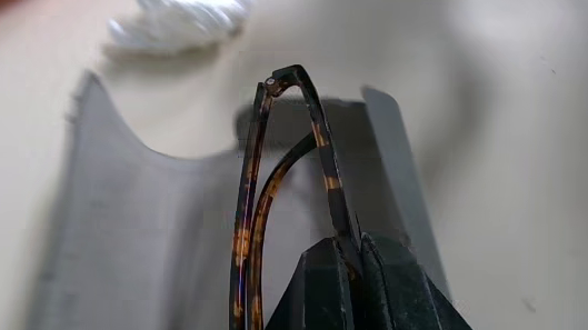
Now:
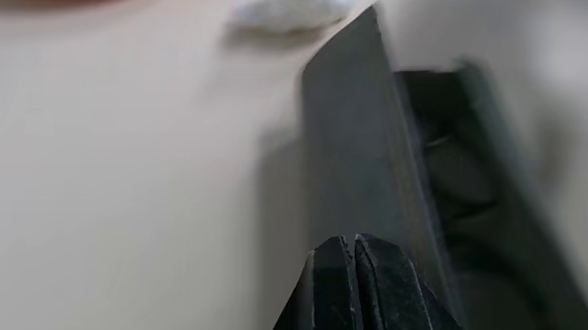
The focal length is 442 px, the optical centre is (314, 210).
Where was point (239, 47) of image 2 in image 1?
[124, 73]
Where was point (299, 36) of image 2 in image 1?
[192, 55]
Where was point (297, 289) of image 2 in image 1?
on the gripper
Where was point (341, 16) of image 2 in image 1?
[235, 29]
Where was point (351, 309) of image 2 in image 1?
on the gripper
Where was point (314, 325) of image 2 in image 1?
on the gripper
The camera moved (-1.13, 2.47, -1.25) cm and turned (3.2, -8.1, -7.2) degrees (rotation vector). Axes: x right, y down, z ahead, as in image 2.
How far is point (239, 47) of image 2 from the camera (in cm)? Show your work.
Same point in image 1: (124, 73)
Lens distortion: small
Corrected for the turn = (124, 73) rotated by (-3.2, 8.1, 7.2) degrees = (212, 88)
Disparity in y = 88 - 47 = 41 px
Pixels from centre = 88 - 210 = -122 px
Depth = (focal length · move down - pixels from centre · move ahead) / disparity = (442 · 2.47 - (-122) · (-1.25)) / 41 = (1091.74 - 152.5) / 41 = 939.24 / 41 = 22.9 cm
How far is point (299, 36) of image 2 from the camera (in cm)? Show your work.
Same point in image 1: (192, 55)
Lens distortion: small
Corrected for the turn = (192, 55) rotated by (-3.2, 8.1, 7.2) degrees = (276, 76)
Disparity in y = 76 - 36 = 40 px
Pixels from centre = 76 - 210 = -134 px
Depth = (focal length · move down - pixels from centre · move ahead) / disparity = (442 · 2.47 - (-134) · (-1.25)) / 40 = (1091.74 - 167.5) / 40 = 924.24 / 40 = 23.1 cm
